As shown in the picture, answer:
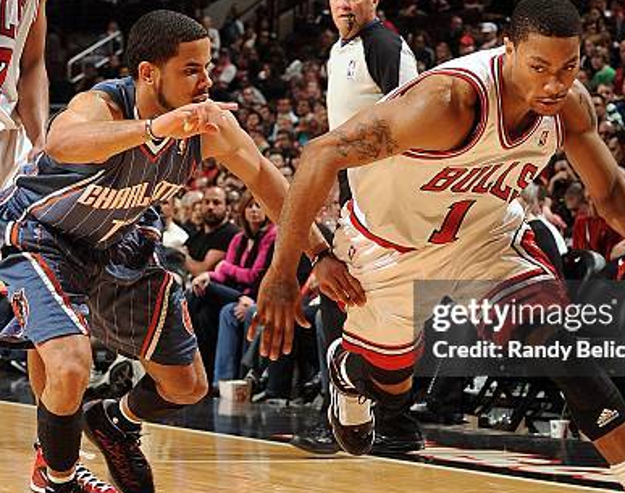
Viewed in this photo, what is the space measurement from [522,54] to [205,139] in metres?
0.98

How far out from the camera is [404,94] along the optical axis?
4.19 m

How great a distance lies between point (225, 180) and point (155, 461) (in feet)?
16.4

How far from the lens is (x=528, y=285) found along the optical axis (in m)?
4.51

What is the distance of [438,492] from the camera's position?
5.69 m

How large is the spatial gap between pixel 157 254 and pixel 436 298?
93 cm

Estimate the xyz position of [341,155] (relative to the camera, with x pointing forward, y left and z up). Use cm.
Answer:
(399, -8, 24)

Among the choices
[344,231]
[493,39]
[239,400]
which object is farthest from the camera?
[493,39]

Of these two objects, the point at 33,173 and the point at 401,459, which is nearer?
the point at 33,173

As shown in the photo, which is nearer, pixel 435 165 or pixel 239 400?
pixel 435 165

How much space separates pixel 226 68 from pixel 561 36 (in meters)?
14.2

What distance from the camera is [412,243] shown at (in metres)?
4.77

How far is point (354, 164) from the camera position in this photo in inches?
158

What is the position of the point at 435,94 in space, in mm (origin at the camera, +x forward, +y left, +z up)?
(4142, -342, 423)

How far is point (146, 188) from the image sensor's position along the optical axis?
4450mm

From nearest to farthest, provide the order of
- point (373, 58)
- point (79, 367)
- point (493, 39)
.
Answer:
1. point (79, 367)
2. point (373, 58)
3. point (493, 39)

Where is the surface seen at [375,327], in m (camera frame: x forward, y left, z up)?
(4.94, -0.21, -0.27)

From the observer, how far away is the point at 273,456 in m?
6.73

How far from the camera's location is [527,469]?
6.36 meters

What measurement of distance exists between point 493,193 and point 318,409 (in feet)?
14.6

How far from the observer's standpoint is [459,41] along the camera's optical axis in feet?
52.3

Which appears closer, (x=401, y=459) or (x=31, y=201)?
(x=31, y=201)

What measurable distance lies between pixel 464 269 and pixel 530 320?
29 centimetres
